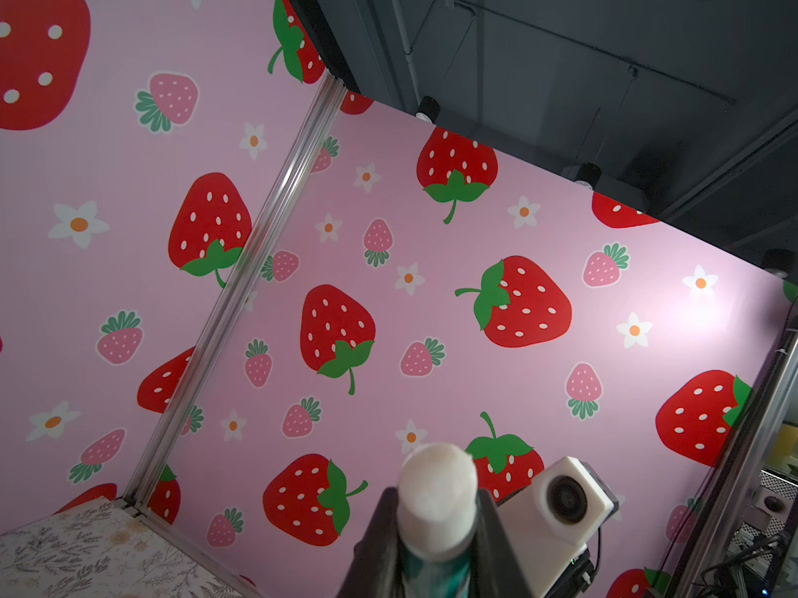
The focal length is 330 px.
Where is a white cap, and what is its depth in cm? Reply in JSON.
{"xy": [438, 472], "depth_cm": 7.0}
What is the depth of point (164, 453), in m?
0.693
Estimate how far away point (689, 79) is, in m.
2.179
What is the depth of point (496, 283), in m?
0.651
